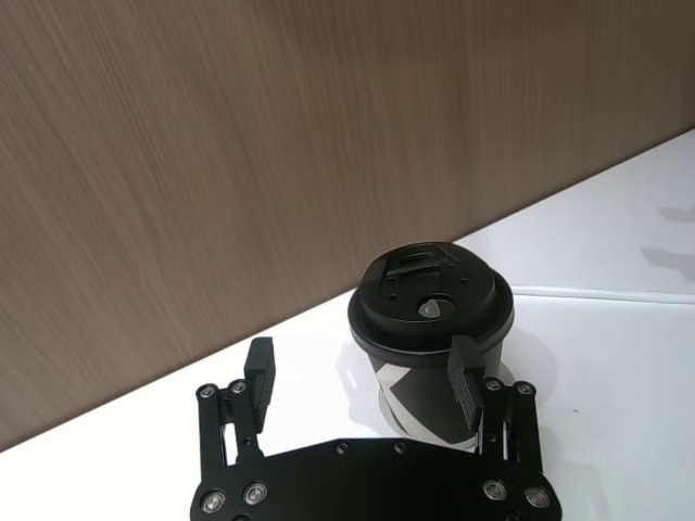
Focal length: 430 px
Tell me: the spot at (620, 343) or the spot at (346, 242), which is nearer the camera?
spot at (620, 343)

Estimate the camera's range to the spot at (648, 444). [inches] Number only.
9.1

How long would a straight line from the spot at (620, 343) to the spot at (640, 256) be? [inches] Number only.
4.1

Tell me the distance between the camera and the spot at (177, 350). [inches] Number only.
14.2

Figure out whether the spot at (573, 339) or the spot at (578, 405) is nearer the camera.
spot at (578, 405)

